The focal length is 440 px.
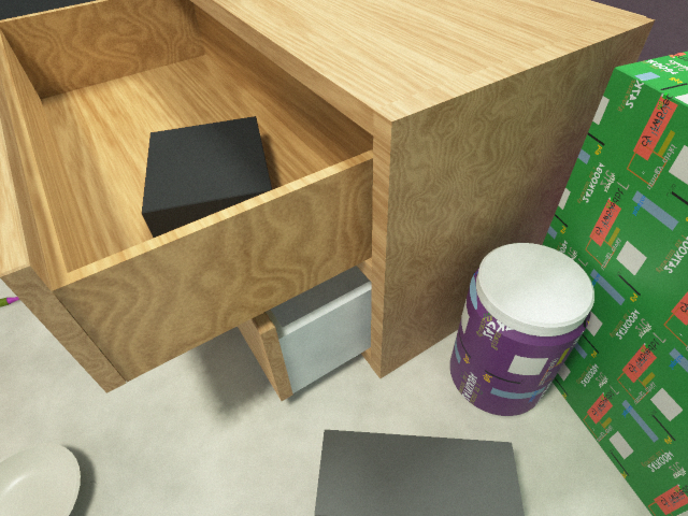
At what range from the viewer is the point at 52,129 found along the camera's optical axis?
48.6 centimetres

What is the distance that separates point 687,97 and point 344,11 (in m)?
0.240

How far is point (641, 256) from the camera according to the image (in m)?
0.285

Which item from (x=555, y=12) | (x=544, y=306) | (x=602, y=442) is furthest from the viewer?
(x=602, y=442)

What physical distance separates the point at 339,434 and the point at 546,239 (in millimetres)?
232

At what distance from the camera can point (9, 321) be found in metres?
0.492

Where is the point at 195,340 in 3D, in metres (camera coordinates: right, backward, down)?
(-0.096, -0.285, 0.053)

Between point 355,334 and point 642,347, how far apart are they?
21.8cm

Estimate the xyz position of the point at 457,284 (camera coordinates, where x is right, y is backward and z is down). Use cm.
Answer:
(10.1, -39.2, 2.3)

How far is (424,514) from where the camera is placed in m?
0.294

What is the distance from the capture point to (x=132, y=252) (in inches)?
8.84

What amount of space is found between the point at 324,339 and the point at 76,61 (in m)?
0.464

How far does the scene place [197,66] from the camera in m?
0.588

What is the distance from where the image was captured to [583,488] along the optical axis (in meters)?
0.355

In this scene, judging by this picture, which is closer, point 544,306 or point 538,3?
point 544,306

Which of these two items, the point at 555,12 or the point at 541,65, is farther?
the point at 555,12

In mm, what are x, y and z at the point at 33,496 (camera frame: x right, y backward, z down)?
(-255, -363, 196)

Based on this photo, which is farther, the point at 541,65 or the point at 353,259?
the point at 353,259

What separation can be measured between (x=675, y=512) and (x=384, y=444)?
0.213m

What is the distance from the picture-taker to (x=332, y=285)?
0.484m

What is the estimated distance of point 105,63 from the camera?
55.3 centimetres

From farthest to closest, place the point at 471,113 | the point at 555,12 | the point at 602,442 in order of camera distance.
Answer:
the point at 602,442 → the point at 555,12 → the point at 471,113

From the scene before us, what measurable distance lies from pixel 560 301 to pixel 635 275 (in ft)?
0.160
